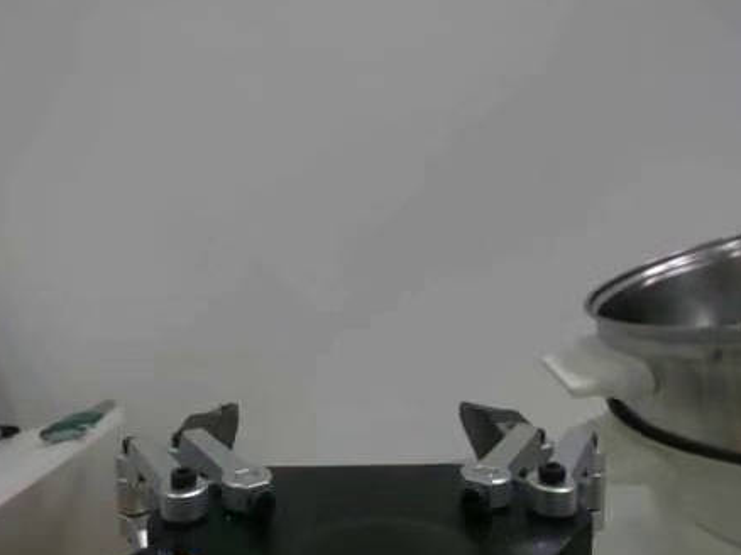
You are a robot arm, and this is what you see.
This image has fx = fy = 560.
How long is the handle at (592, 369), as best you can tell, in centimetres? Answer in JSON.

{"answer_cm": 6.7}

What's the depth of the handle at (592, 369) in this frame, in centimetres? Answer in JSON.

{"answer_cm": 34.2}

